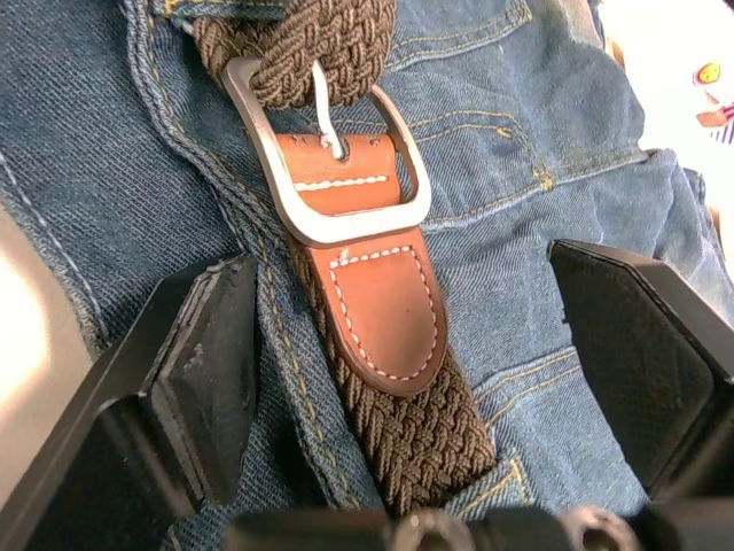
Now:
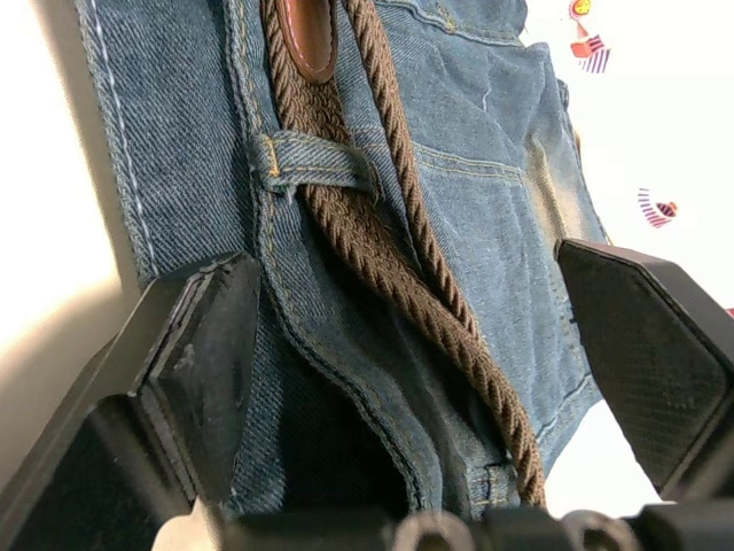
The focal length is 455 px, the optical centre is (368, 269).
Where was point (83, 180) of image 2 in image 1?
out of view
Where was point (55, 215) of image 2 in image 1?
out of view
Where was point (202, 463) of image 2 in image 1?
on the gripper
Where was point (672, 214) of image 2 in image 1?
out of view
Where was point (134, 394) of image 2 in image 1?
on the gripper
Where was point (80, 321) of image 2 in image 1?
out of view
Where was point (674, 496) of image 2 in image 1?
on the gripper
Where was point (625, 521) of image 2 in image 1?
on the gripper
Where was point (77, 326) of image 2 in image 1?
out of view
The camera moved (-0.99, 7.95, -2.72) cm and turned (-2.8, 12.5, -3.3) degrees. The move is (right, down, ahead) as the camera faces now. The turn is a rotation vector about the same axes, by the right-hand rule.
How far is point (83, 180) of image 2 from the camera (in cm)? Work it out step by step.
Match in image 1: out of view, so can't triangulate
Estimated depth ≈ 8.9 cm
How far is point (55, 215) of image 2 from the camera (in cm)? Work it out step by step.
Match in image 1: out of view, so can't triangulate
Estimated depth ≈ 8.4 cm
